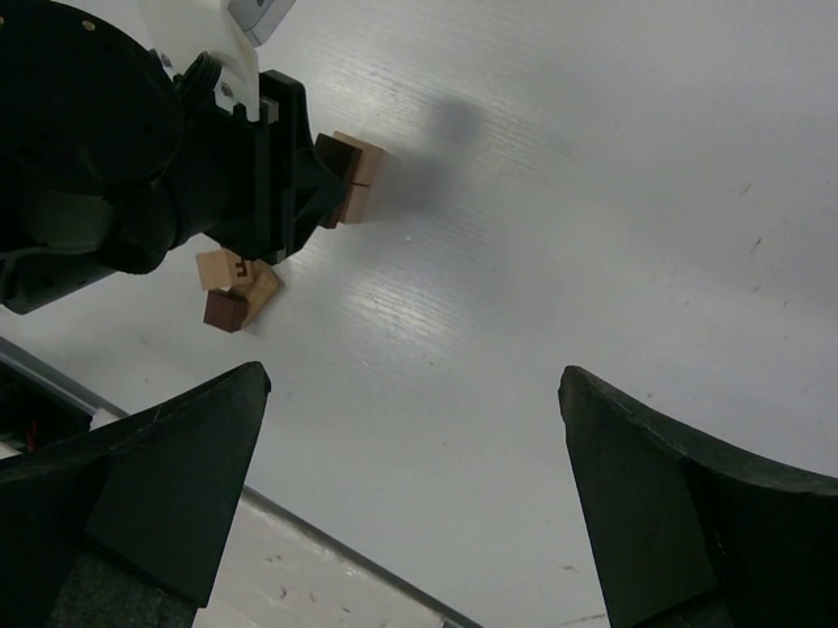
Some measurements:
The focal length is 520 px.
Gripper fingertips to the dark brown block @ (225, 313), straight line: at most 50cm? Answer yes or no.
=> yes
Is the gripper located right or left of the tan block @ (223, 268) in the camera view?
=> right
